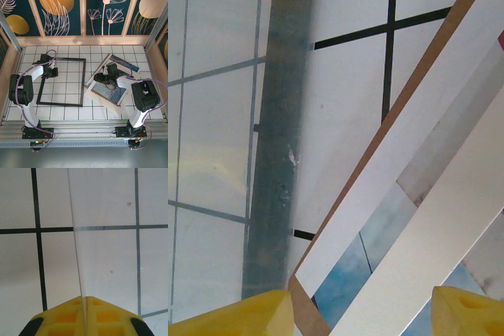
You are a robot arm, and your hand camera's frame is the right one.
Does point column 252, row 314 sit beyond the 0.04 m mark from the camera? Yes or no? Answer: yes
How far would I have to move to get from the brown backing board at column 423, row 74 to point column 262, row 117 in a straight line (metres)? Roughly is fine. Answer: 0.11 m
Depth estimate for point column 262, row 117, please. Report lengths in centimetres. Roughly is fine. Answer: 21 cm
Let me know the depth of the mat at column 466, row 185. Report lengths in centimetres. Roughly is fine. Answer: 12 cm
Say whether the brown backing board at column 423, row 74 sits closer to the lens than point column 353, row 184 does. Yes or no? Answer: yes
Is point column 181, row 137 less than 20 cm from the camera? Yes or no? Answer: no
